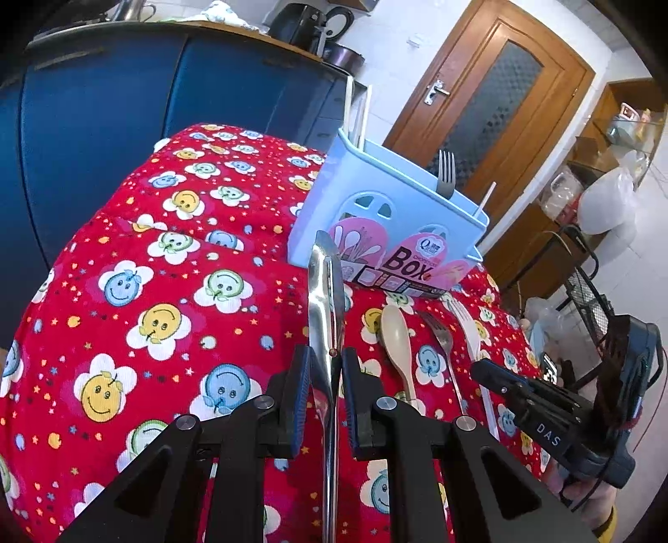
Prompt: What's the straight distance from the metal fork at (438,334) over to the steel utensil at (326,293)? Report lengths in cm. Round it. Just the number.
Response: 13

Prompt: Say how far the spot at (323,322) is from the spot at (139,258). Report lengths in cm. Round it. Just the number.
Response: 14

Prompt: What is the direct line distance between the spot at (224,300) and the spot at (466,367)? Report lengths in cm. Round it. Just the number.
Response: 22

